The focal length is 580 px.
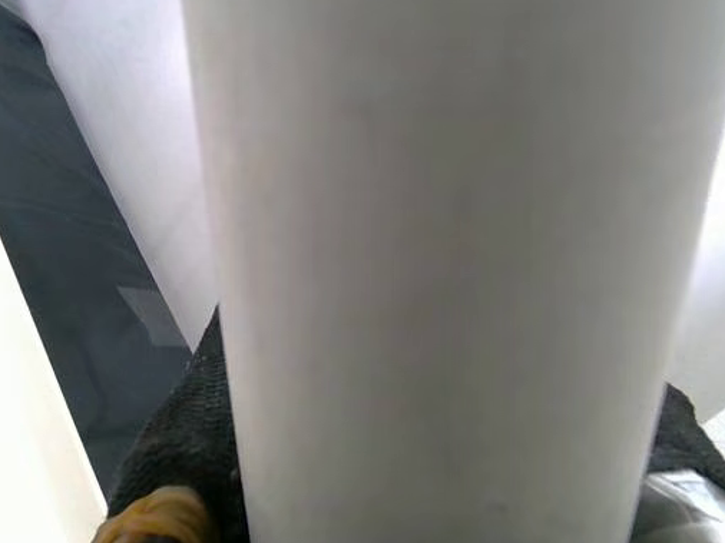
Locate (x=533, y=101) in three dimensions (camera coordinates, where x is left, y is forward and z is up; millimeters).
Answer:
(-13, 43, 12)

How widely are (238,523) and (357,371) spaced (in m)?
0.024

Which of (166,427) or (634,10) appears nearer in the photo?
(634,10)

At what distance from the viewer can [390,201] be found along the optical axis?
0.046 m

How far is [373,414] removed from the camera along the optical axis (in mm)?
53

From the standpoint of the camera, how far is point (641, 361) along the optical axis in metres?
0.056

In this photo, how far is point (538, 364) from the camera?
0.051 m

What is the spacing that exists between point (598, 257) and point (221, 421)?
42 mm

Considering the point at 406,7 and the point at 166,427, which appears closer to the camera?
the point at 406,7

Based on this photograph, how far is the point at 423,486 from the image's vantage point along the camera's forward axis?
0.055 metres

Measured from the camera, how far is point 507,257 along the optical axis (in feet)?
0.154

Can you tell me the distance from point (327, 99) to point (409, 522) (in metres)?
0.040

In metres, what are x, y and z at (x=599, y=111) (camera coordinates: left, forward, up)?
(-0.018, 0.044, 0.012)

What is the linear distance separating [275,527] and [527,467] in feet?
0.087

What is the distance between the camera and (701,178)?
0.051 metres

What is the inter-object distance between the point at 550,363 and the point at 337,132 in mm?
27

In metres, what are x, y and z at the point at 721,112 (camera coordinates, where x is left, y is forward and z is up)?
(-0.030, 0.050, 0.013)

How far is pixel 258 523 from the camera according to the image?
2.38 inches

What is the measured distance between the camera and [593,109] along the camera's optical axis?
0.044m
